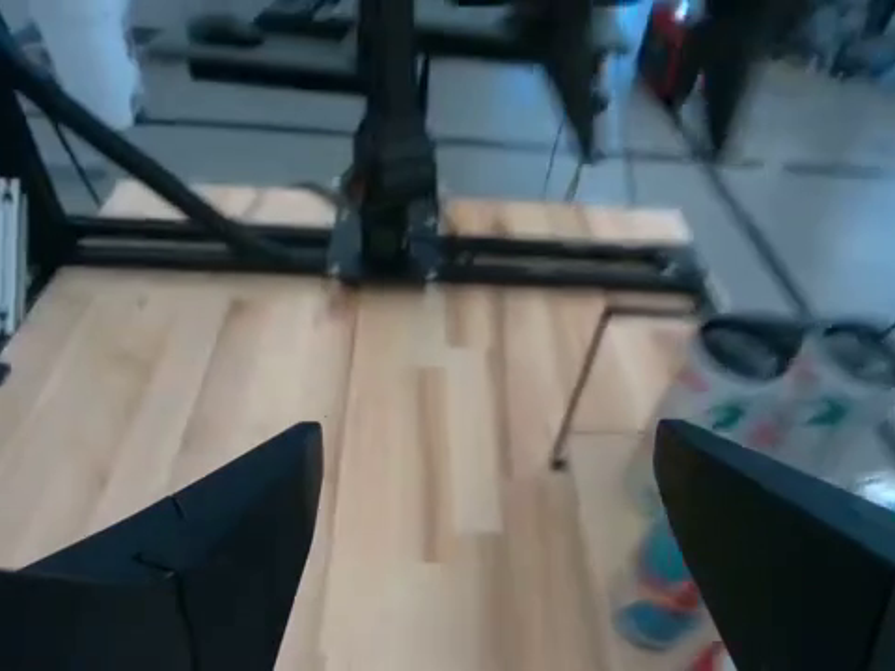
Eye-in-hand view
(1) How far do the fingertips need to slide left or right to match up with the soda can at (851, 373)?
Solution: 23.3 cm right
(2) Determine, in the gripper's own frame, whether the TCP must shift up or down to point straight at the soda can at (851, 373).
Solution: down
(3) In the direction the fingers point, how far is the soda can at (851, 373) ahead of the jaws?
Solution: about 22.9 cm
